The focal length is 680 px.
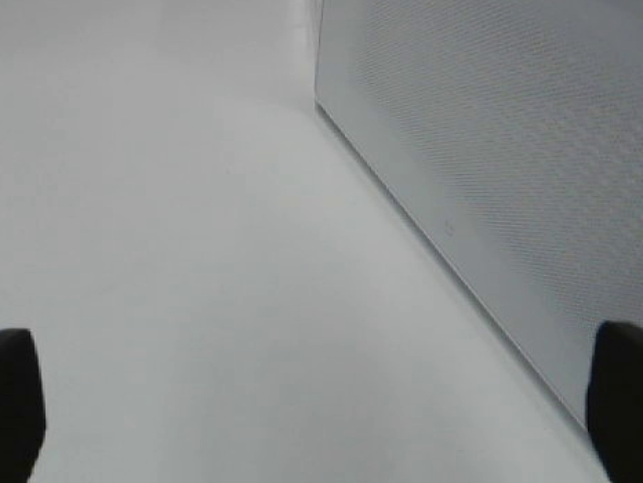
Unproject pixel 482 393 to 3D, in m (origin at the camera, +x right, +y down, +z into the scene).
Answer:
(0.088, 0.083, 0.380)

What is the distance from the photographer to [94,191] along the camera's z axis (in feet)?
1.51

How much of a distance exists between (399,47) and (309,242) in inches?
5.29

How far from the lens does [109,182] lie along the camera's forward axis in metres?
0.47

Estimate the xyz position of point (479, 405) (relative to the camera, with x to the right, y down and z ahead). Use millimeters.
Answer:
(85, 88, 376)

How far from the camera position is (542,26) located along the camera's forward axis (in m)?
0.29

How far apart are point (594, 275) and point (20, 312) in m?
0.31

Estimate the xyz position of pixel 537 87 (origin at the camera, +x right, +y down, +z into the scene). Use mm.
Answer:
(99, -71, 310)

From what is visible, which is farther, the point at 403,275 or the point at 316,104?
the point at 316,104

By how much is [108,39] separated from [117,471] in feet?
1.20

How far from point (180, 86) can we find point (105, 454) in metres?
0.29

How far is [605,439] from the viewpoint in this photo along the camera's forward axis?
0.12 metres

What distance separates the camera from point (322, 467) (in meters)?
0.35

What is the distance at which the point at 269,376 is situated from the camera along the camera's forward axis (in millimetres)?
382

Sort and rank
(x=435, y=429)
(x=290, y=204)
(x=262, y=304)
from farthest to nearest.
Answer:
(x=290, y=204) > (x=262, y=304) > (x=435, y=429)

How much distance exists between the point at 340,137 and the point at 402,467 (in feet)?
0.80

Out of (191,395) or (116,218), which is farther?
(116,218)

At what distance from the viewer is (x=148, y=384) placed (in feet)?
1.24

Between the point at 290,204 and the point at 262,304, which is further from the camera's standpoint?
the point at 290,204

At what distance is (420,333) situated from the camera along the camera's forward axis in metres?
0.40

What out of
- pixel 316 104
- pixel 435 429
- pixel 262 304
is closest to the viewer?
pixel 435 429

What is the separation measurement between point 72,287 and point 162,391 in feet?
0.30

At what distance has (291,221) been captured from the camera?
0.45 m
